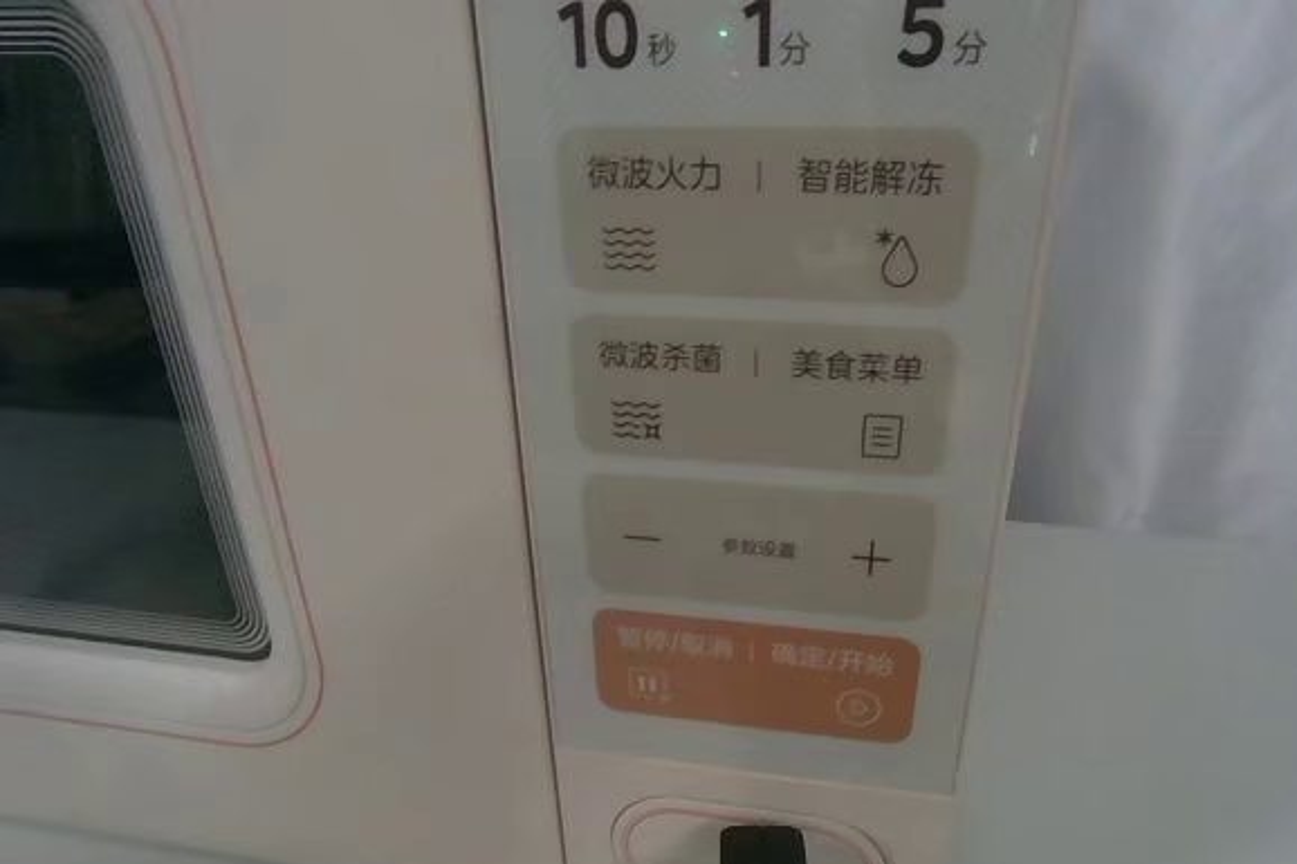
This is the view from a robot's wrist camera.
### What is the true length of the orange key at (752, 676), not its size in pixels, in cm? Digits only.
5.9

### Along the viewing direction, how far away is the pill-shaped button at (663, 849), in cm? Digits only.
18.6

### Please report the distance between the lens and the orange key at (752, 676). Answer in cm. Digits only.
16.0

